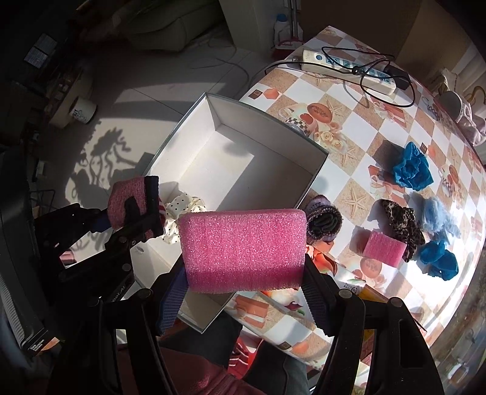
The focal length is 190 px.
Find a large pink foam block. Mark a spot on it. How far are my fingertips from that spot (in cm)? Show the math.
Where the fingertips would meet: pixel (246, 259), depth: about 12.9 cm
Large pink foam block: pixel (231, 251), depth: about 9.9 cm
Ahead = object depth - fingertip depth = 9.9 - 12.9 = -3.0 cm
Right of the fingertips: about -0.8 cm
Down from the fingertips: about -1.3 cm
Straight-line distance = sqrt(ahead^2 + right^2 + down^2) = sqrt((-3.0)^2 + (-0.8)^2 + (-1.3)^2) = 3.4 cm
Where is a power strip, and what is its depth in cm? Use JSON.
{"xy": [377, 83], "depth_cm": 26.3}
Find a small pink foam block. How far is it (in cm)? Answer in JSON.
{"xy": [383, 249], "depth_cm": 23.6}
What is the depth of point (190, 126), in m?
0.267
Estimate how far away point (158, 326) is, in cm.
5.9
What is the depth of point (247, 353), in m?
0.578
